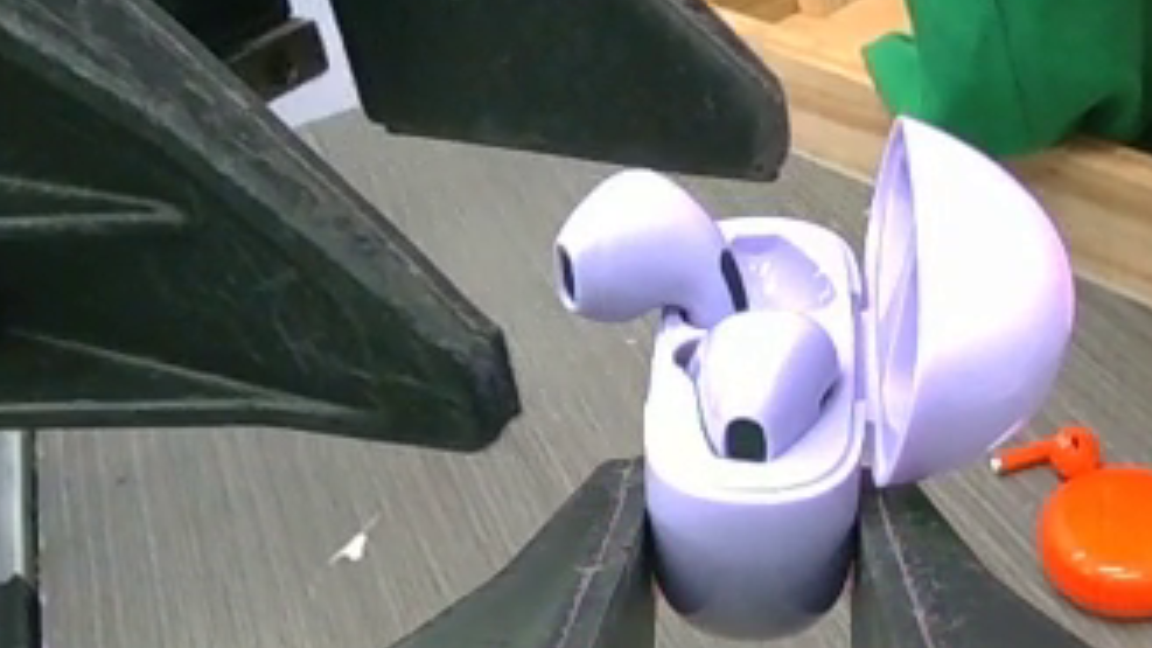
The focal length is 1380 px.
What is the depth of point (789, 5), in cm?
70.4
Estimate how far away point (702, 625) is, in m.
0.131
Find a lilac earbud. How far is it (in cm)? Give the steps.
Location: (639, 243)
Endpoints: (558, 250), (726, 250)
Size in pixels = 726 - 558 = 168 px
Real size ≈ 1.7 cm
Depth = focal length · real size / size in pixels = 1380 · 1.7 / 168 = 14.0 cm
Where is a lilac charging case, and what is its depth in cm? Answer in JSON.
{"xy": [950, 316], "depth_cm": 11.7}
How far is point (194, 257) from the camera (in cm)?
13.9
